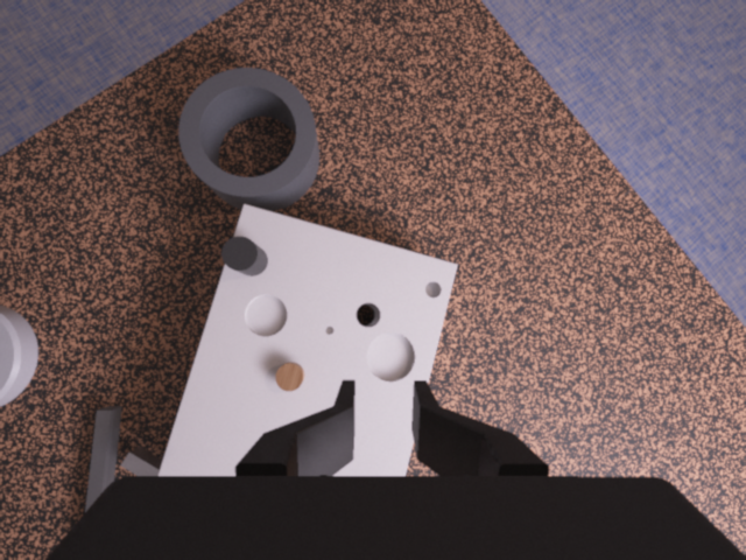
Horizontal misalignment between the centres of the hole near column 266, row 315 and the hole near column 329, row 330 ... 2 in
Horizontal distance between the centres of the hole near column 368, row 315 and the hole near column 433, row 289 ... 2 in
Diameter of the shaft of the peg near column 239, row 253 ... 1 in
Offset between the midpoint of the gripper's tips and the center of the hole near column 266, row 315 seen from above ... 3 in
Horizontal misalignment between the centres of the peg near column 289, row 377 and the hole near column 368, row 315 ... 3 in
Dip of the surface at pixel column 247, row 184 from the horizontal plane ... 0°
